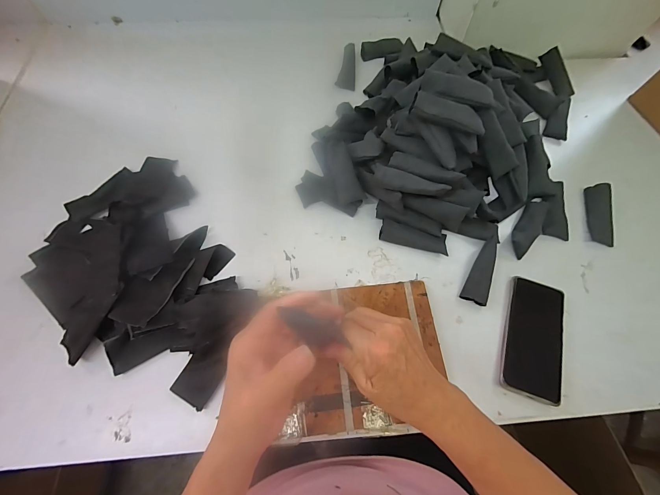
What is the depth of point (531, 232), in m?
0.454
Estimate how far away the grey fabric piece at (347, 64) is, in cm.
61.3
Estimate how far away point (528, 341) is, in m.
0.397
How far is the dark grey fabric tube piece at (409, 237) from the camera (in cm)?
46.4
